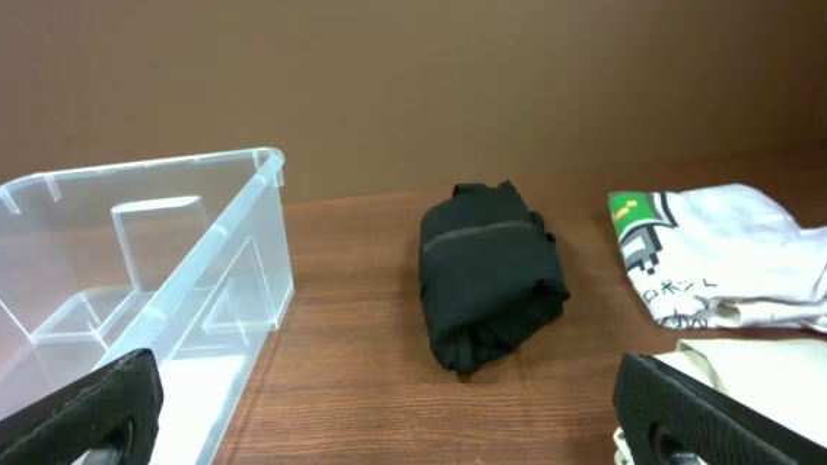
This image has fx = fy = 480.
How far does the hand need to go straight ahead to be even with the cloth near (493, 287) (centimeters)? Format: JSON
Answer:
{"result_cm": 19.6}
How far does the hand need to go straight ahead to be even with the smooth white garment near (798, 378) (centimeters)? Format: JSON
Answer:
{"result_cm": 9.9}
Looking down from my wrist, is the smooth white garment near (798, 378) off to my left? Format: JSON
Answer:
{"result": false}
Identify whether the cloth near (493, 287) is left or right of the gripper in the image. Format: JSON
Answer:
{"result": "right"}
